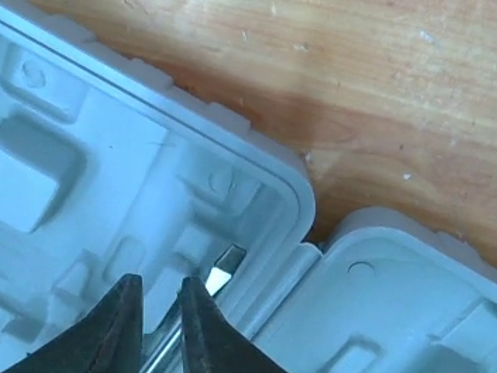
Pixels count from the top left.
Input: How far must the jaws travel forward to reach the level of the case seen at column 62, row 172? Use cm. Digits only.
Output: 4.3
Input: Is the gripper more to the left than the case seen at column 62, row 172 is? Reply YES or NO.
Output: NO
